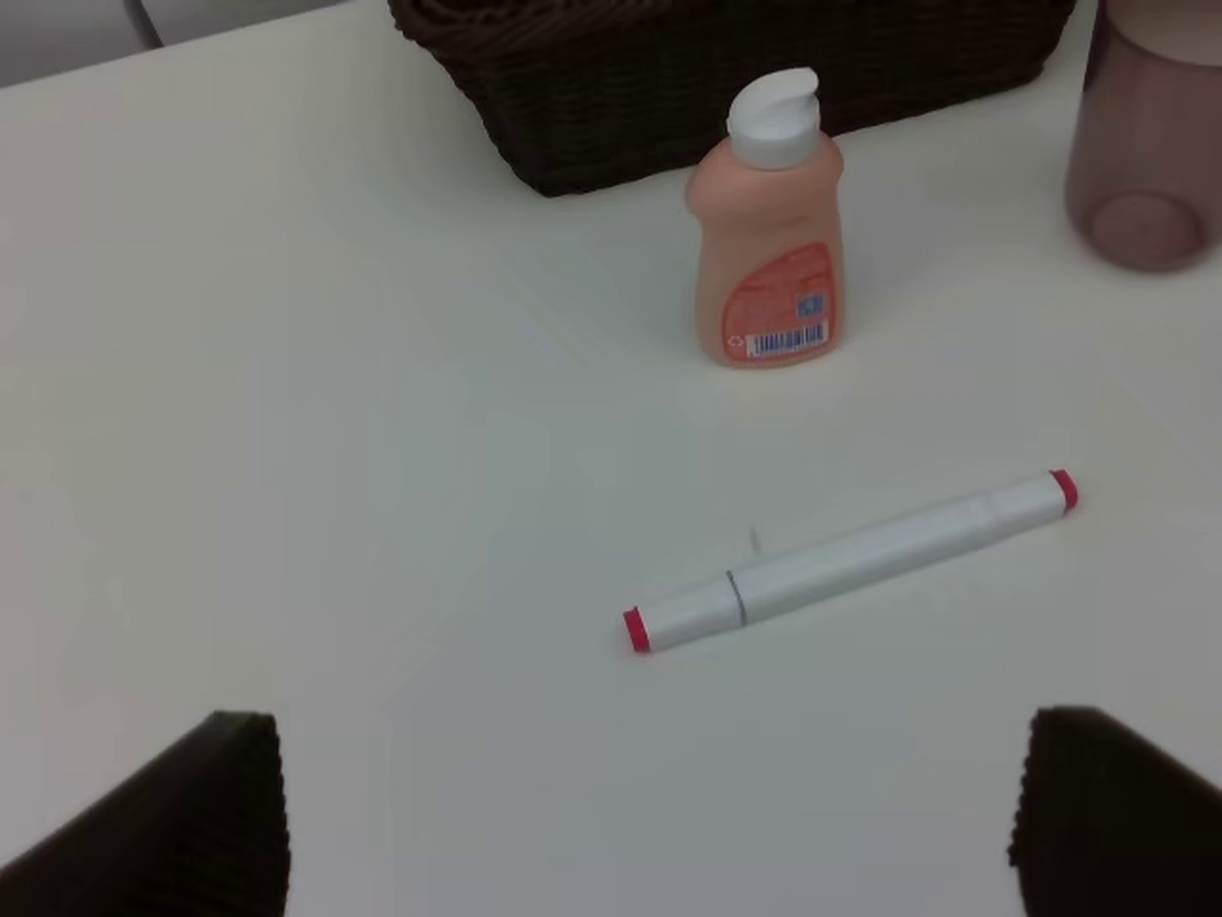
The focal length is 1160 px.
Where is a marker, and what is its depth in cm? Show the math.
Position in the image: (783, 583)
Edges: (628, 632), (1078, 491)
Apparent size = sqrt((1078 - 628)**2 + (632 - 491)**2) = 472 px
Actual size ~ 15.7 cm
Depth = focal length * actual size / apparent size = 1160 * 15.7 / 472 = 38.6 cm
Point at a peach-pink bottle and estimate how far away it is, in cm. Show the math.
Position in the image: (760, 191)
Edges: (697, 218), (839, 218)
Apparent size = 839 - 697 = 142 px
Actual size ~ 4.9 cm
Depth = focal length * actual size / apparent size = 1160 * 4.9 / 142 = 40.0 cm
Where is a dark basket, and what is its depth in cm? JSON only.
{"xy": [596, 94], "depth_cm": 46.1}
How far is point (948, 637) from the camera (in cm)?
37.5
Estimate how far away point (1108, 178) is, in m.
0.428
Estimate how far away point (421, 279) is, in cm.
49.0
